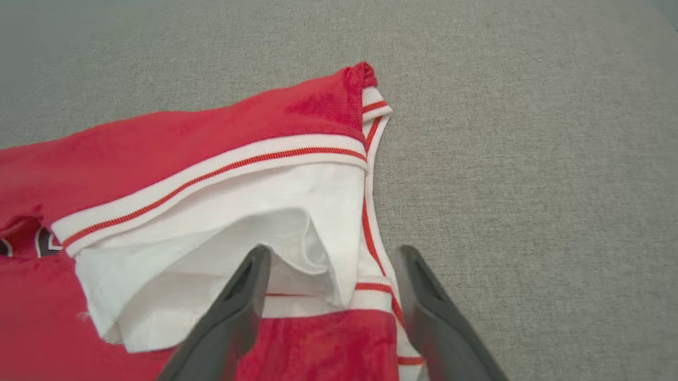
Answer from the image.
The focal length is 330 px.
Between point (59, 168) and point (210, 87), the one more in the foreground is point (59, 168).
Between point (176, 142) and point (35, 35), the one more in the foreground is point (176, 142).
Between point (673, 70) and point (348, 105), the one more in the foreground is point (348, 105).
